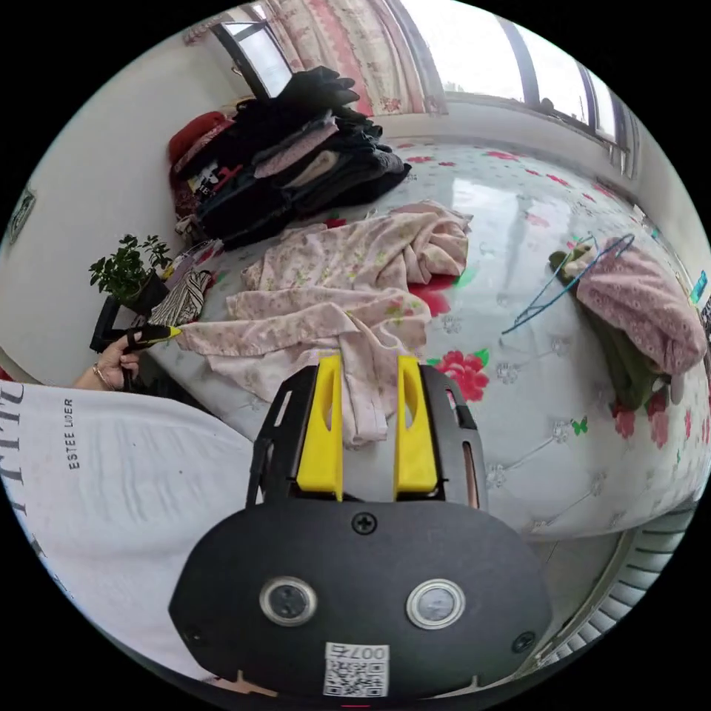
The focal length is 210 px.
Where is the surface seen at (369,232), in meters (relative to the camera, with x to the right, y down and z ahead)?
(0.031, -0.287, 0.408)

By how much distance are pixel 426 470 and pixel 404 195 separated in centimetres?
77.7

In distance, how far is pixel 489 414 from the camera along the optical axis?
235 mm

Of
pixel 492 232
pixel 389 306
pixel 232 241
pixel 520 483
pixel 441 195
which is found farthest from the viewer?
pixel 232 241

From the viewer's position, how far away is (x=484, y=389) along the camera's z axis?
250 mm

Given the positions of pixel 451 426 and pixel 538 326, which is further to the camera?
pixel 538 326

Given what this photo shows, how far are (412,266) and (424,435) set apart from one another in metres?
0.34

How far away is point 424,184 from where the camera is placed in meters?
0.56

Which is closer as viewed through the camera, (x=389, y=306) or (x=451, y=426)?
(x=451, y=426)

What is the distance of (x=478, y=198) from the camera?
17.99 inches

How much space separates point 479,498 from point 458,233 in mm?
465

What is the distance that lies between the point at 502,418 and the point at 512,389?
0.144ft

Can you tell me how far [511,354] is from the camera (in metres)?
0.26

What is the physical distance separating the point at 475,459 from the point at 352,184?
0.73m

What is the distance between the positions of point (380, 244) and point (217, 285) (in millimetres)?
585

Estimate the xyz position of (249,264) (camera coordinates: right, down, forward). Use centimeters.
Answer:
(-35.6, -32.8, 60.0)

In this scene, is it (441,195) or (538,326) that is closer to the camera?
(538,326)

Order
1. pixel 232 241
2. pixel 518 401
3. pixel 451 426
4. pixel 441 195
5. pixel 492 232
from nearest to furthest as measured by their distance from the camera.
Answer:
pixel 451 426, pixel 518 401, pixel 492 232, pixel 441 195, pixel 232 241

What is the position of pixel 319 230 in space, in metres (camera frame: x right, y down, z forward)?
(-0.101, -0.370, 0.515)

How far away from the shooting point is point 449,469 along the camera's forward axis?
0.06 meters

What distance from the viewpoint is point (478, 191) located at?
1.566 feet

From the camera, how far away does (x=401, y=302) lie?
303 mm

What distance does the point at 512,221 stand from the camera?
0.38 meters
